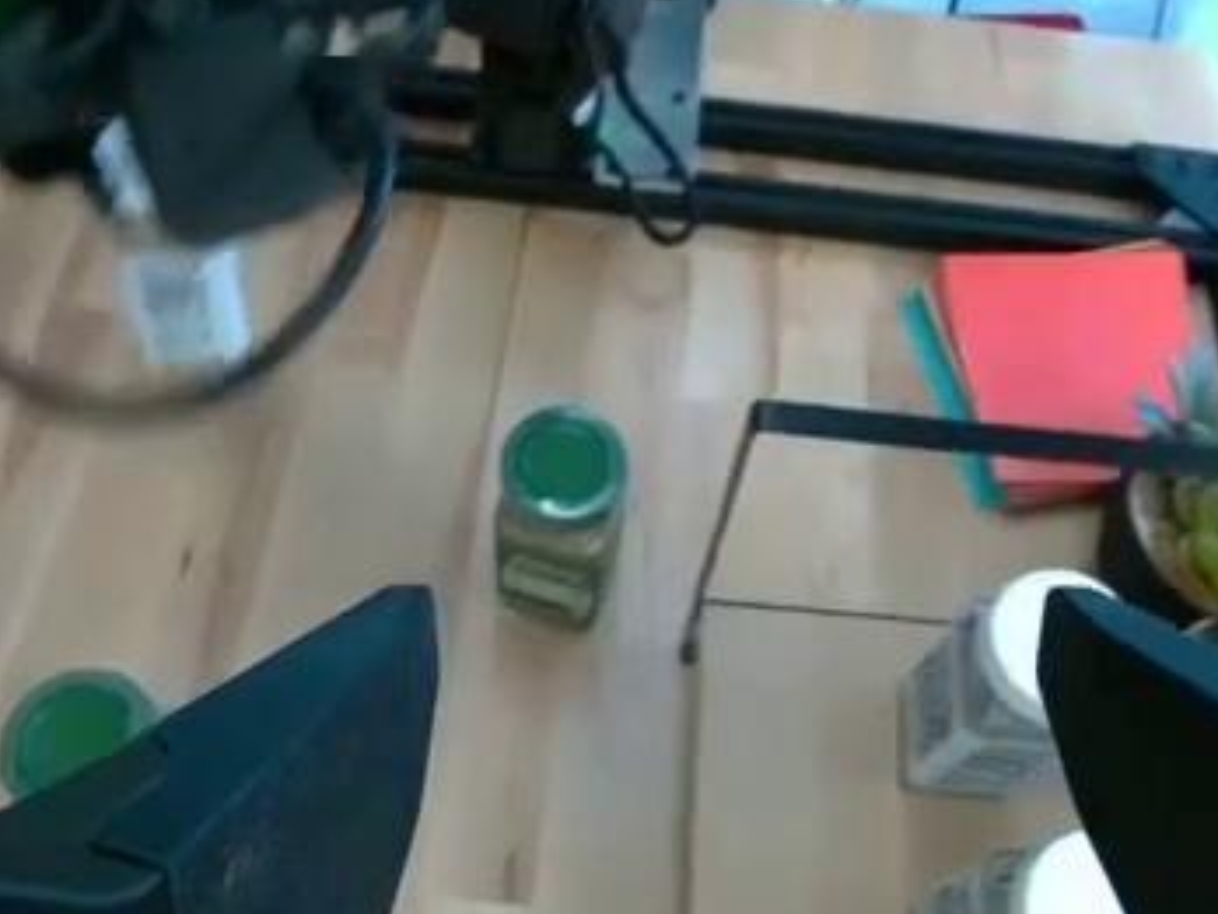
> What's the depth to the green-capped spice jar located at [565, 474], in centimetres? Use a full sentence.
From the viewpoint of this photo, the green-capped spice jar located at [565, 474] is 39.3 centimetres away.
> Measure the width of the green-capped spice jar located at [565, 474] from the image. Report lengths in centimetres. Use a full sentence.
The breadth of the green-capped spice jar located at [565, 474] is about 4.3 centimetres.
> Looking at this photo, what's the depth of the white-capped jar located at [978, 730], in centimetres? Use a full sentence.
Along the camera's viewing axis, the white-capped jar located at [978, 730] is 34.6 centimetres out.
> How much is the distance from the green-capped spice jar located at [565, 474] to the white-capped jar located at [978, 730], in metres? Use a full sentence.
As the crow flies, the green-capped spice jar located at [565, 474] to the white-capped jar located at [978, 730] is 0.157 metres.
